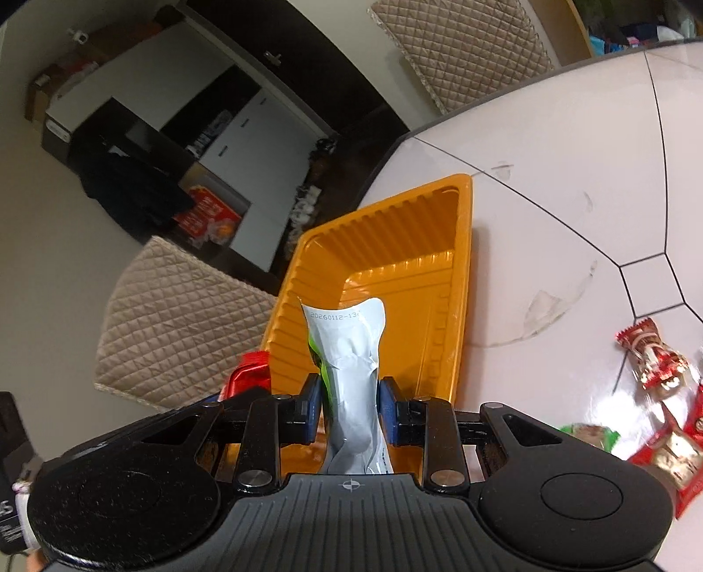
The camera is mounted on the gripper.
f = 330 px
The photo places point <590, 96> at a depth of 0.26 meters.
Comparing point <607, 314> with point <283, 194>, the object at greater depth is point <283, 194>.
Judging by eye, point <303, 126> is 2.70 meters from the camera.
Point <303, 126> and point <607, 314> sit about 3.07 meters from each other.
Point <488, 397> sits 0.22 meters from the camera.
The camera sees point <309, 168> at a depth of 2.63 meters.
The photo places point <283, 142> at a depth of 2.46 meters.
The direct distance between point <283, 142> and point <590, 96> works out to 2.60 meters.
